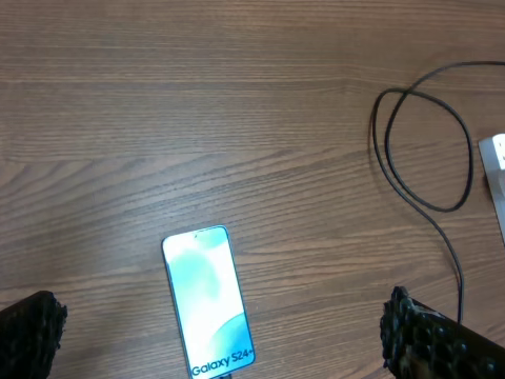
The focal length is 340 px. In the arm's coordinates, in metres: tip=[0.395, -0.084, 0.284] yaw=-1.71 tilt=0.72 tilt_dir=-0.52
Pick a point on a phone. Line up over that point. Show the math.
Phone: pixel (197, 251)
Where the gripper would land: (140, 272)
Error right in the picture ~ 0.059 m
Error up in the picture ~ 0.024 m
Picture right, in the arm's axes = (cos(yaw), sin(yaw)) = (cos(-1.71), sin(-1.71)) = (-0.139, -0.990)
Picture up, in the arm's axes = (-sin(yaw), cos(yaw)) = (0.990, -0.139)
Move = error right * picture right + error up * picture up = 0.059 * (-0.139, -0.990) + 0.024 * (0.990, -0.139) = (0.016, -0.062) m
Target = tip + move = (0.395, -0.084) + (0.016, -0.062) = (0.411, -0.146) m
Length of the move = sqrt(0.016**2 + (-0.062)**2) = 0.064 m
Lined up before moving (within 0.02 m)? 0.064 >= 0.02, so no
